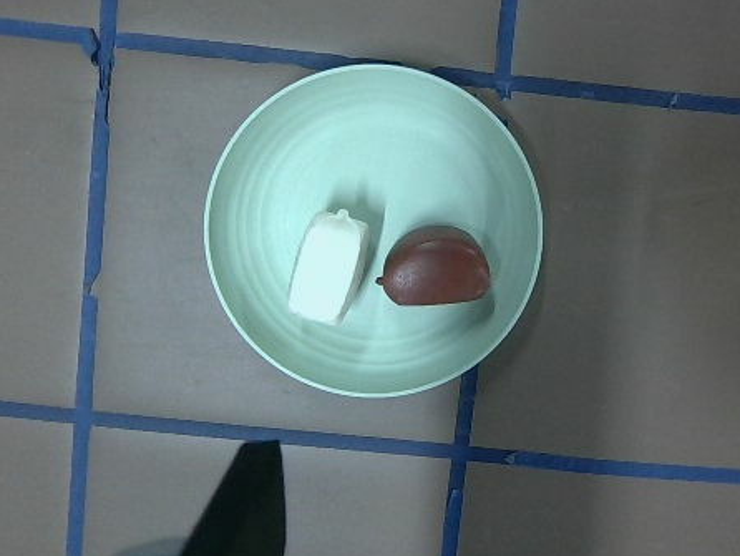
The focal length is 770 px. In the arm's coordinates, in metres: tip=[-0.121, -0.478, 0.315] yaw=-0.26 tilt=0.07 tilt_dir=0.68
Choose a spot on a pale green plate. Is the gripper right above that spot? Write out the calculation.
Pale green plate: at (387, 143)
Spot straight below the gripper: (459, 253)
Gap right in the image ~ -0.042 m
Gap up in the image ~ 0.064 m
Image right, in the arm's axes = (cos(yaw), sin(yaw)) = (cos(-0.26), sin(-0.26)) = (0.966, -0.257)
Image up, in the arm's axes = (-sin(yaw), cos(yaw)) = (0.257, 0.966)
Move = gap right * image right + gap up * image up = -0.042 * (0.966, -0.257) + 0.064 * (0.257, 0.966) = (-0.024, 0.073) m
New position = tip + move = (-0.121, -0.478) + (-0.024, 0.073) = (-0.145, -0.405) m
Length of the move = sqrt((-0.024)**2 + 0.073**2) = 0.077 m
Lined up (within 0.02 m)? 0.077 >= 0.02, so no
